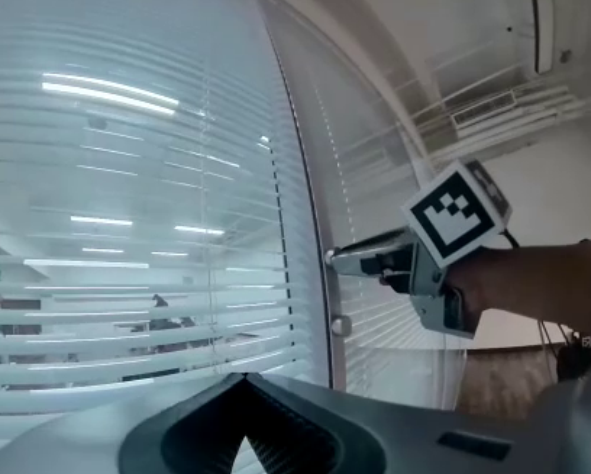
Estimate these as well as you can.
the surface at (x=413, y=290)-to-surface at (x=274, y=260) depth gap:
2 inches
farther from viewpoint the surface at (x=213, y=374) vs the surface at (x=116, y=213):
the surface at (x=213, y=374)
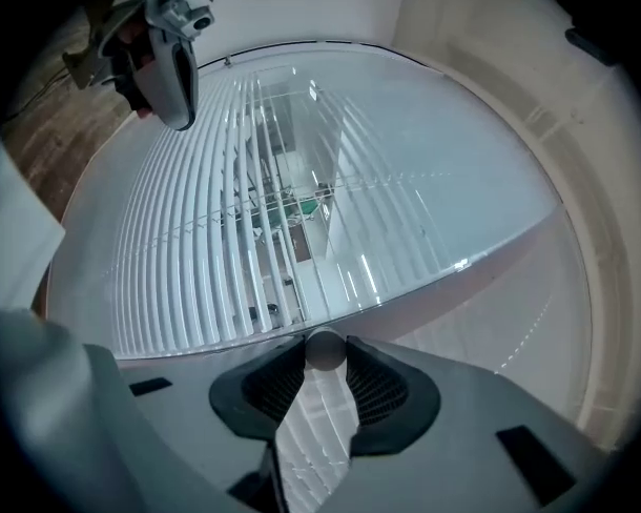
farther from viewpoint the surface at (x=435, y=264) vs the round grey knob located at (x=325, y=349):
the surface at (x=435, y=264)
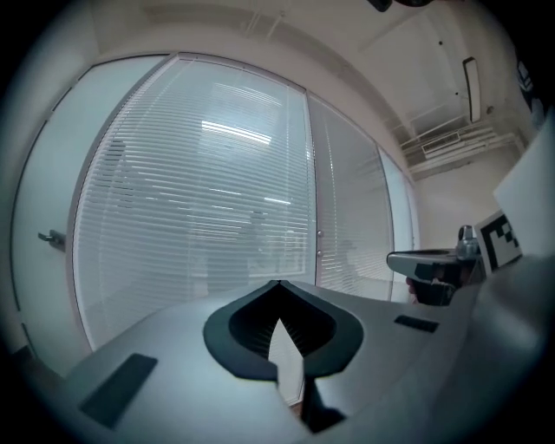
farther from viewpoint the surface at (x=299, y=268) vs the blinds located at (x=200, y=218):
the surface at (x=299, y=268)
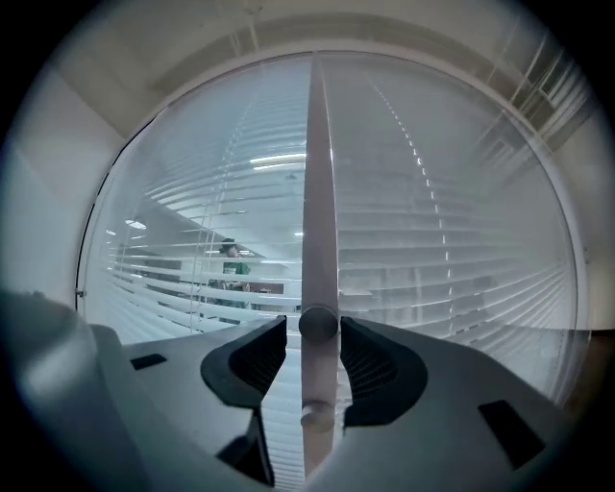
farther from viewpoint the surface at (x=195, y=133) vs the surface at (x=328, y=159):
the surface at (x=195, y=133)
